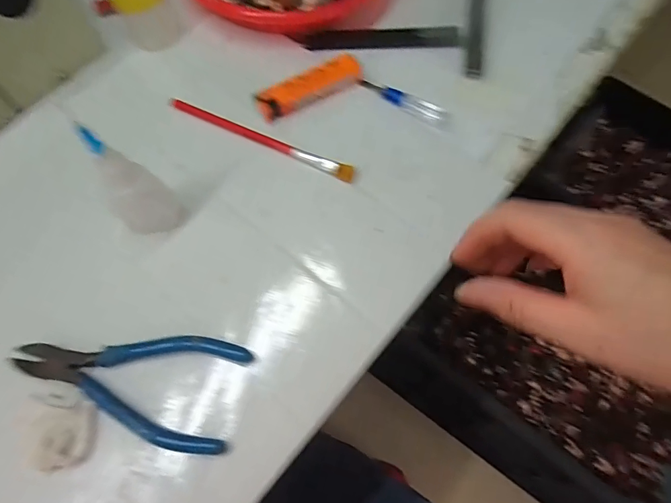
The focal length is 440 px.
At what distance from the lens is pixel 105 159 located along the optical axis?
0.220m

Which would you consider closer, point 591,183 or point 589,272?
point 589,272

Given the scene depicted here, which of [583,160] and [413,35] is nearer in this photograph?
[413,35]

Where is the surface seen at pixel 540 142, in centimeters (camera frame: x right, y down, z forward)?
(15.0, -8.0, 32.1)

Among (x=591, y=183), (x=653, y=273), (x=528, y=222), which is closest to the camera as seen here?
(x=653, y=273)

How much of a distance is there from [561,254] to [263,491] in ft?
0.619

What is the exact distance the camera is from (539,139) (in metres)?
0.321

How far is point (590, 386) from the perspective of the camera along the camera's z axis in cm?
68.0

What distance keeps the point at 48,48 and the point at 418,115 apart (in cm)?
27.0

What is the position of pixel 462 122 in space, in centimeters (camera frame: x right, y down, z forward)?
(9.4, -9.6, 32.4)

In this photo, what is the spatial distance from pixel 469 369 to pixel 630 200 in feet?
1.633

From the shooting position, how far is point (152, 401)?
0.248 meters

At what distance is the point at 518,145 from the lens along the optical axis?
1.033 feet

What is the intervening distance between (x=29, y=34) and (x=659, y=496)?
947 mm

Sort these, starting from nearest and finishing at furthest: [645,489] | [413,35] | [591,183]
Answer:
1. [413,35]
2. [645,489]
3. [591,183]

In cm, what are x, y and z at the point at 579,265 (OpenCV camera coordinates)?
(11.1, 0.7, 19.8)

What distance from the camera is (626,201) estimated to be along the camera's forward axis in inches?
34.21

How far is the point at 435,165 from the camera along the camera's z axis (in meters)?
0.308

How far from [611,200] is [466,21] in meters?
0.695

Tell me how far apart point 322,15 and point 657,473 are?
2.610 feet

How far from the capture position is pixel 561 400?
2.297 ft

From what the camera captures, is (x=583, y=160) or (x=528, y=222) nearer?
(x=528, y=222)

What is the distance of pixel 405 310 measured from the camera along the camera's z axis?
262mm
